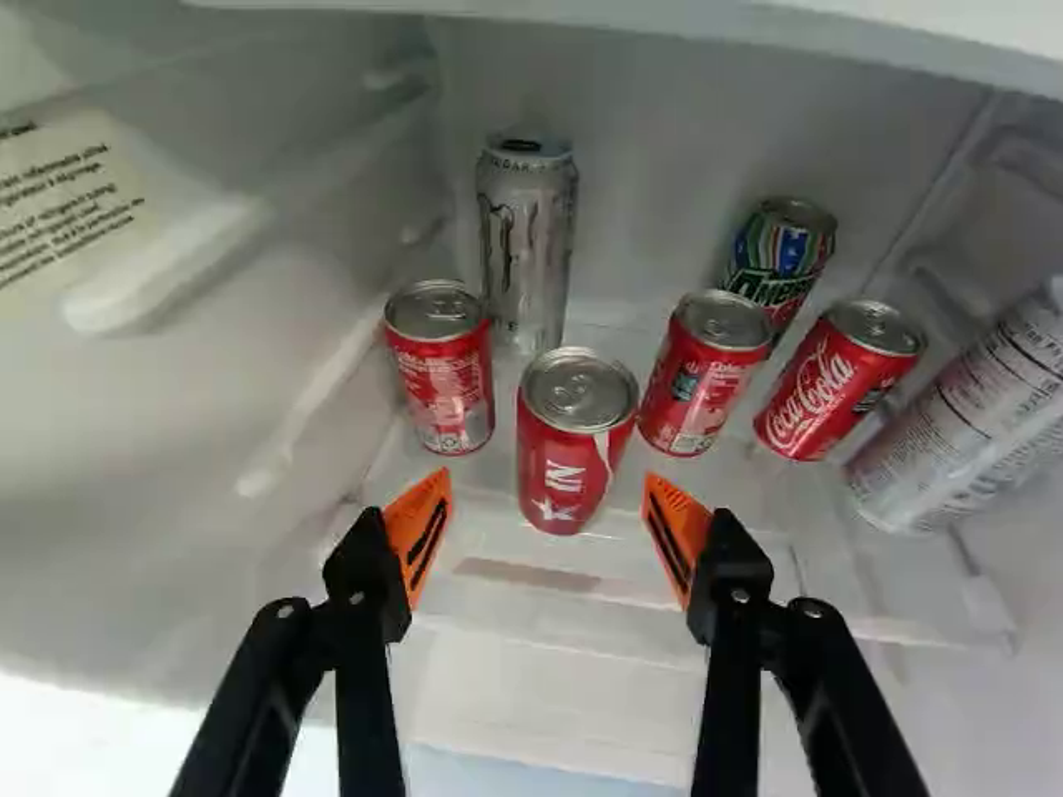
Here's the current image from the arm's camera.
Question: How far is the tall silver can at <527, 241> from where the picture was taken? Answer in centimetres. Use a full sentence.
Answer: Measured from the camera, the tall silver can at <527, 241> is 25.4cm away.

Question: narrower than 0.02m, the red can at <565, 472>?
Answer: no

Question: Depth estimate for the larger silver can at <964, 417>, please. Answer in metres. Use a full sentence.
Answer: From the viewpoint of this photo, the larger silver can at <964, 417> is 0.192m away.

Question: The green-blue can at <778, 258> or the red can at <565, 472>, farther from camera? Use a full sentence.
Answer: Comparing the green-blue can at <778, 258> with the red can at <565, 472>, the object at greater depth is the green-blue can.

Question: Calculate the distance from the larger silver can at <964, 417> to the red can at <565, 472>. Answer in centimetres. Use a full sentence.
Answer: The Euclidean distance from the larger silver can at <964, 417> to the red can at <565, 472> measures 20.0cm.

